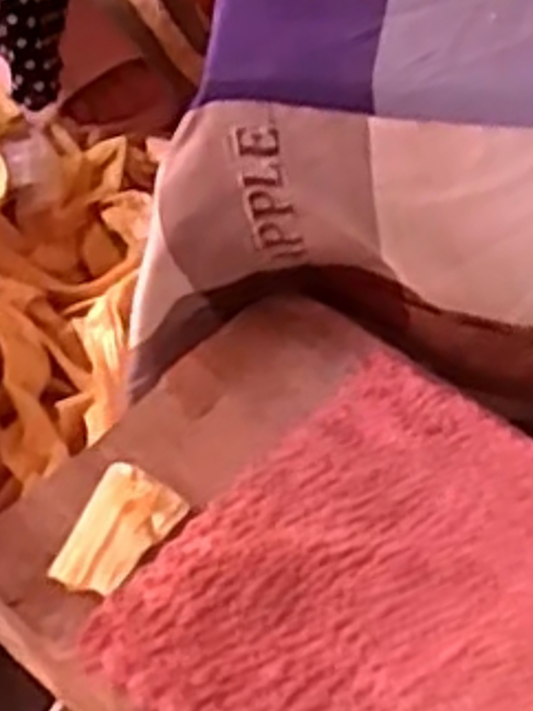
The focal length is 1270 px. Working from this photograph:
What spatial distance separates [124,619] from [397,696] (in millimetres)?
86

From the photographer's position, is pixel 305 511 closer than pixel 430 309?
Yes

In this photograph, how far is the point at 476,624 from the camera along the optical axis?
0.391m

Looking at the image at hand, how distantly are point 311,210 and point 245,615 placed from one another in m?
0.139

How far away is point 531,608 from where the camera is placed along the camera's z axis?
393mm

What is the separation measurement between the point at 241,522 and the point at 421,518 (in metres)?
0.059

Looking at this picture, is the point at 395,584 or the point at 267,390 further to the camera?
the point at 267,390

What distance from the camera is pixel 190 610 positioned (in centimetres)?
39.8

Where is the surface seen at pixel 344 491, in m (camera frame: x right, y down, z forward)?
(0.026, 0.045, 0.424)

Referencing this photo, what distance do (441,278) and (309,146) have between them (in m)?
0.066

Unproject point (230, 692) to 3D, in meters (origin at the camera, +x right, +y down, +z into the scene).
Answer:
(-0.010, 0.099, 0.381)

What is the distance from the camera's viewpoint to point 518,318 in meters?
0.447

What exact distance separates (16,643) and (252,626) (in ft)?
0.252

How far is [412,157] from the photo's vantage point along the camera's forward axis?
1.396ft

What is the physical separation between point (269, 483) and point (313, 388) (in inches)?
1.74

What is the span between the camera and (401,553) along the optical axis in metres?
0.408

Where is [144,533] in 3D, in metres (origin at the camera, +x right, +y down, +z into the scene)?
(-0.039, 0.058, 0.421)

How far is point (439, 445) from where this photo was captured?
17.04 inches

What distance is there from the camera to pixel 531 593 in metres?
0.397

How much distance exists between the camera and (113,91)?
100.6 centimetres
